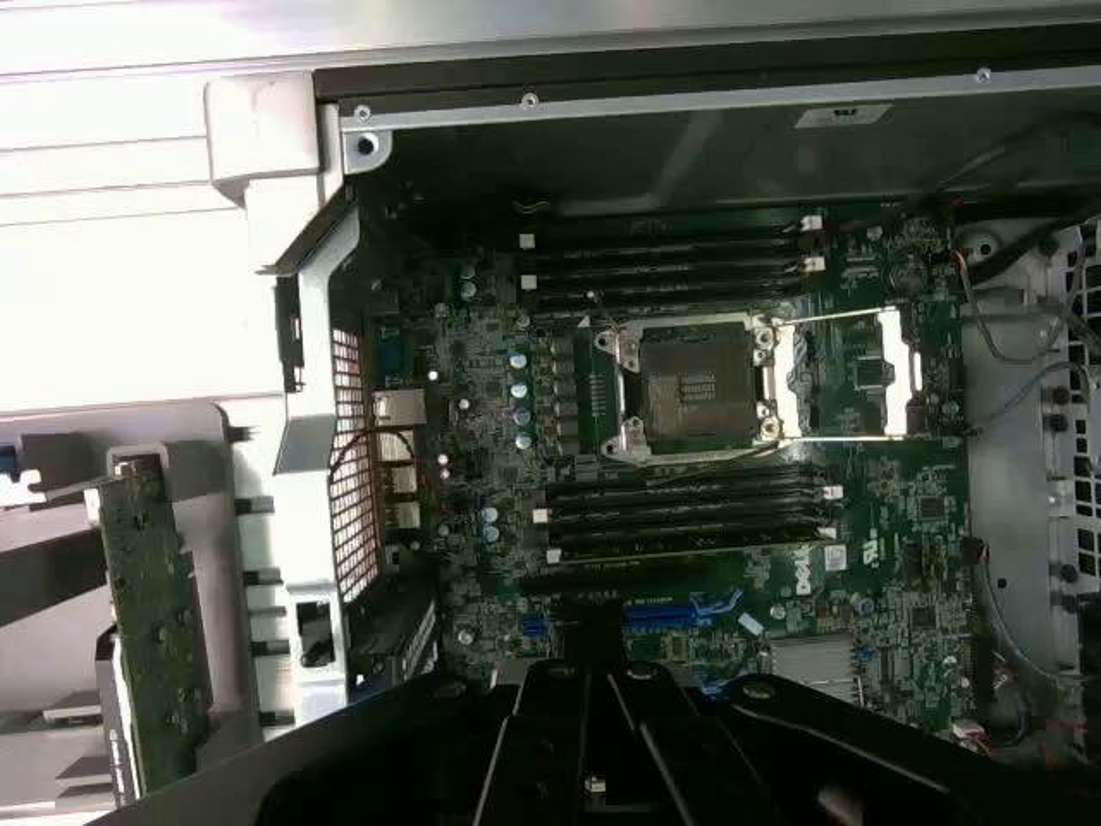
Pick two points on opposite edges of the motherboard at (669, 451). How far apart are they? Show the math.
True size ≈ 23.6 cm
Opposite edges: (661, 217), (678, 668)
Size in pixels = √((678 − 661)² + (668 − 217)²) = 451 px
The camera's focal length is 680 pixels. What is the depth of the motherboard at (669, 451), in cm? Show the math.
Depth = focal length × true size ÷ size in pixels = 680 × 23.6 ÷ 451 = 35.6 cm
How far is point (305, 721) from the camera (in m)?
0.203
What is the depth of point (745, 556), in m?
0.356
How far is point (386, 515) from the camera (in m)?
0.332
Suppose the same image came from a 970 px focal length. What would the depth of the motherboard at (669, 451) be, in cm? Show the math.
Depth = focal length × true size ÷ size in pixels = 970 × 23.6 ÷ 451 = 50.8 cm
